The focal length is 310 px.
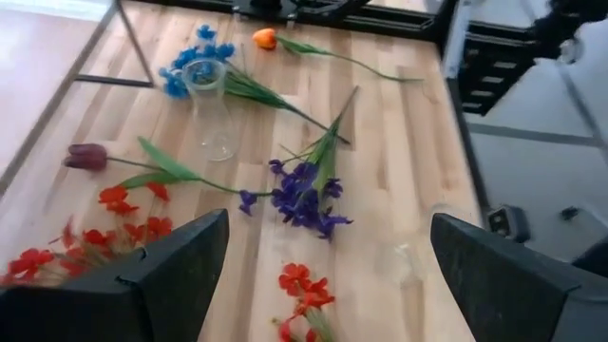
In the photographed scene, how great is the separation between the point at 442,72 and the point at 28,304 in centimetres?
69.1

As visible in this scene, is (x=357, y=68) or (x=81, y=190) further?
(x=357, y=68)

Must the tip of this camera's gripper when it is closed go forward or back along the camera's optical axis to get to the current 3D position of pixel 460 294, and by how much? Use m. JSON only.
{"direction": "back", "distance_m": 0.019}

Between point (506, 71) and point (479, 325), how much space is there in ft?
2.58

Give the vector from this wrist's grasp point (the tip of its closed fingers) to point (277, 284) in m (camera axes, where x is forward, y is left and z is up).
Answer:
(0.264, 0.045, -0.116)

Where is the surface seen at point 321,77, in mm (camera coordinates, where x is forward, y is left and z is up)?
(564, -28, 176)

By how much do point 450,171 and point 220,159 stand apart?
36.0 centimetres

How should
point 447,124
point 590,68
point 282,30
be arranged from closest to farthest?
point 447,124, point 282,30, point 590,68

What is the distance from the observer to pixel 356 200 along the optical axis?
0.45 metres

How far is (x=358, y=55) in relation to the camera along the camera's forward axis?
60.9 cm

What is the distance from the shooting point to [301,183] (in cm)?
37.3

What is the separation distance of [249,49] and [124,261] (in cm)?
57.2

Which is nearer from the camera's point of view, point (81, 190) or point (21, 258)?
point (21, 258)

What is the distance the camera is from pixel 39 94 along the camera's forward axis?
292mm

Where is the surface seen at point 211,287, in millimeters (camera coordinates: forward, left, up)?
(92, 28, -34)

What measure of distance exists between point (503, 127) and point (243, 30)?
5.574 ft

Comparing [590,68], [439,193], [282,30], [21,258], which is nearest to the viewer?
[21,258]

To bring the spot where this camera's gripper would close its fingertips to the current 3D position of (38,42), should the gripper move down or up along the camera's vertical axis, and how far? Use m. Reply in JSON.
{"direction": "up", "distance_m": 0.159}

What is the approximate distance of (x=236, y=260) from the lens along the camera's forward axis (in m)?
0.38

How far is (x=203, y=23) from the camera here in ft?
1.97

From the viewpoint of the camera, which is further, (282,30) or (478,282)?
(282,30)

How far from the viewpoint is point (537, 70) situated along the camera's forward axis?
6.784ft

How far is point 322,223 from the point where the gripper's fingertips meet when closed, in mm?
269

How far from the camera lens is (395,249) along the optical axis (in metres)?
0.41

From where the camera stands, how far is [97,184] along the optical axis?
407 millimetres

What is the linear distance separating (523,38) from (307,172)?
637 mm

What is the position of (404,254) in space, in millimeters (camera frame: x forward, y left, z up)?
(413, -132, -108)
